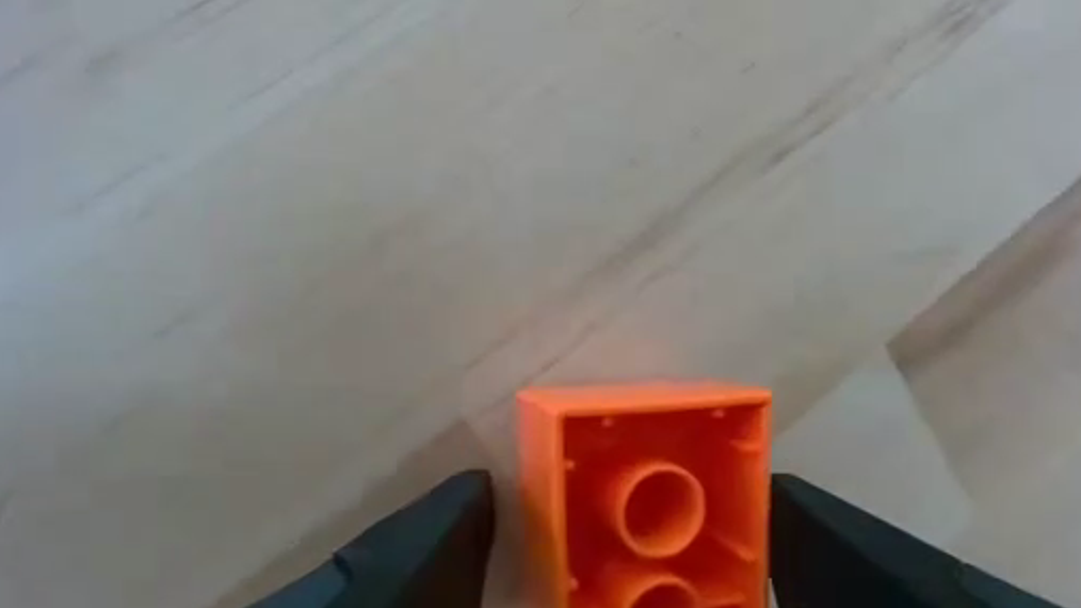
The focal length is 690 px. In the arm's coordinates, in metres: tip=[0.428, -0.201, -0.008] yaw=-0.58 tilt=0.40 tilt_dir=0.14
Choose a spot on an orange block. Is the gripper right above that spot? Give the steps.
Orange block: pixel (644, 470)
Going straight down, the gripper lands at: (635, 508)
Offset right in the picture ≈ -0.008 m
Offset up in the picture ≈ 0.012 m
Picture right, in the arm's axes = (cos(yaw), sin(yaw)) = (cos(-0.58), sin(-0.58)) = (0.836, -0.548)
Picture up, in the arm's axes = (-sin(yaw), cos(yaw)) = (0.548, 0.836)
Move = offset right × picture right + offset up × picture up = -0.008 × (0.836, -0.548) + 0.012 × (0.548, 0.836) = (0.000, 0.014) m
Target = tip + move = (0.428, -0.201) + (0.000, 0.014) = (0.428, -0.187) m
Distance to move = √(0.000² + 0.014²) = 0.014 m
Lined up (within 0.02 m)? 0.014 < 0.02, so yes
